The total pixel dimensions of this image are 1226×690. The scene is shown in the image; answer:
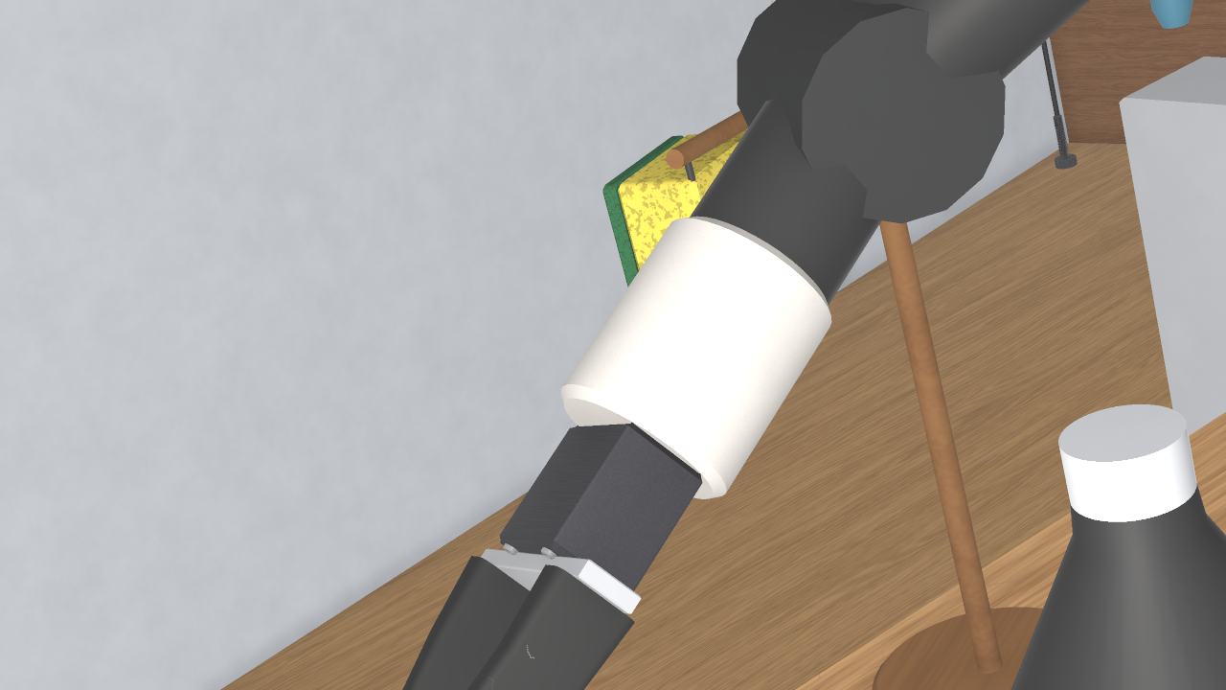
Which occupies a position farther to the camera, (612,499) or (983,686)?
(983,686)

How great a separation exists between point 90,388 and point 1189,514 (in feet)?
8.813

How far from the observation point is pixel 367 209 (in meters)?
3.339

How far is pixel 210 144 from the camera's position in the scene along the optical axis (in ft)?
10.275

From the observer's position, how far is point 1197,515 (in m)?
0.499

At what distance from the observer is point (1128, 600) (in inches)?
19.53

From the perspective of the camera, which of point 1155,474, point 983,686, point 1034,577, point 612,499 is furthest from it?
point 1034,577

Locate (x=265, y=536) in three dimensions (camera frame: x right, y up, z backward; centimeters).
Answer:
(-53.7, -29.6, -326.2)

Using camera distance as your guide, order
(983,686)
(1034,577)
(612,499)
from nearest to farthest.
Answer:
(612,499)
(983,686)
(1034,577)

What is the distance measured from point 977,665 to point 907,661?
38mm

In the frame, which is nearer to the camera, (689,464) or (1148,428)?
(1148,428)

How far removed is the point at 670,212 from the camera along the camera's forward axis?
769 mm

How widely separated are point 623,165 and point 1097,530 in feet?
10.610

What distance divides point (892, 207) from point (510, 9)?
2.908m

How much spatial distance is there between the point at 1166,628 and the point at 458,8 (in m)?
3.023

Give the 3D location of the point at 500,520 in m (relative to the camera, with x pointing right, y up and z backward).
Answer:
(-0.189, -0.295, -3.543)

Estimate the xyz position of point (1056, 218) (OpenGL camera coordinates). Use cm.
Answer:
(88.6, 25.3, -420.6)

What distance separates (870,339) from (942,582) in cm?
95.9

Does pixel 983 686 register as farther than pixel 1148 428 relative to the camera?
Yes

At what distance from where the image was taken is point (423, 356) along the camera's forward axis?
11.298 feet

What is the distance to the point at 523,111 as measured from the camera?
11.624 feet

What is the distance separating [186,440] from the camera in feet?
10.331

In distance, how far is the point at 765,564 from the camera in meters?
3.154
